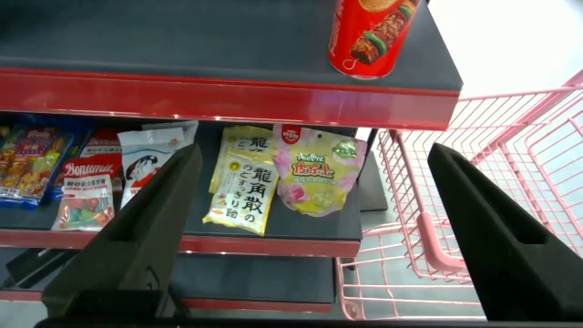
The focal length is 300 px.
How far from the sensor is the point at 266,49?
292 mm

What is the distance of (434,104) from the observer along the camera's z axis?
0.923 feet

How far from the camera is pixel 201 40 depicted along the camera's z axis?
0.30 meters

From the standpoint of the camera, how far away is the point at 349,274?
1035 mm

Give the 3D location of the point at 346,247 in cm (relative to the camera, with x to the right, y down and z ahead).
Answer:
(11.9, 17.3, 63.5)

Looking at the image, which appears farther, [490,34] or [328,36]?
[490,34]

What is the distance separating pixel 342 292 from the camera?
944mm

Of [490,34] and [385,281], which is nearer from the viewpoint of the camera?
[385,281]

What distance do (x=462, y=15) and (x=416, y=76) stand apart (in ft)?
7.86

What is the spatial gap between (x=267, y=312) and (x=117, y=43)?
0.93m

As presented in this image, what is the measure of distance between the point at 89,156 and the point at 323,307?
78.5cm

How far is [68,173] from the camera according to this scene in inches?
25.40

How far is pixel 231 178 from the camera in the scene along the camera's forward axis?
66.4 cm

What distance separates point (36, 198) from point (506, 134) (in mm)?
1044

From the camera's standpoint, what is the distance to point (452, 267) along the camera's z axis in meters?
0.39

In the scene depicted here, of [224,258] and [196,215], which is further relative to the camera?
[224,258]

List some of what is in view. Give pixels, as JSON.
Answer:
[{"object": "pink wire cart", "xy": [510, 182]}]

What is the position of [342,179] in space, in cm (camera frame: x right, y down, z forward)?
(9.7, 2.4, 56.1)
